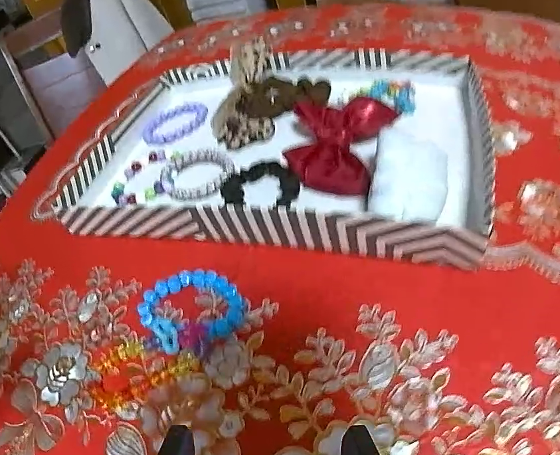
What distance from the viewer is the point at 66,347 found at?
0.253 metres

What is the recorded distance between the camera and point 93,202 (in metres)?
0.353

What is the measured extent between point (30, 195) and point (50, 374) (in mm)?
273

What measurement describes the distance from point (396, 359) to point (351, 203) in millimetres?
116

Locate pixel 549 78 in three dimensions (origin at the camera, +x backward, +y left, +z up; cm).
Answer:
(-37.3, -29.9, 19.1)

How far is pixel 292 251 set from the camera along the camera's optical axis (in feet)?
0.864

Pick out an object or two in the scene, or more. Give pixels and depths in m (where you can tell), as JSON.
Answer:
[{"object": "purple bracelet", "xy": [176, 123]}, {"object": "orange-yellow bead bracelet", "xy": [141, 377]}, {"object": "blue bead bracelet", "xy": [191, 304]}, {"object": "black scrunchie", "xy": [258, 181], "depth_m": 0.316}, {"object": "striped tray", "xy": [258, 231], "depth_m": 0.259}, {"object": "red bow", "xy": [334, 145], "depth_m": 0.301}]

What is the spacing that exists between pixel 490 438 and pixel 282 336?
125 mm

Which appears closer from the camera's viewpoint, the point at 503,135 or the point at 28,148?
the point at 503,135

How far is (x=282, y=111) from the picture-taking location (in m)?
0.373

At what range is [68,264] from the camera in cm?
31.4

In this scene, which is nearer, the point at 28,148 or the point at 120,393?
the point at 120,393

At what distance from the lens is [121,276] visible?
0.940ft

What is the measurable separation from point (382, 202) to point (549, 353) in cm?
12.6

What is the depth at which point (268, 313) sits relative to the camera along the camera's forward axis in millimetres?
235

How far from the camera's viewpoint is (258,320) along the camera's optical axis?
23.3 centimetres

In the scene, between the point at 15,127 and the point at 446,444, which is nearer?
the point at 446,444

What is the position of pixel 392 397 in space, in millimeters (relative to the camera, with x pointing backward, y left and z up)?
(-185, -57, -82)
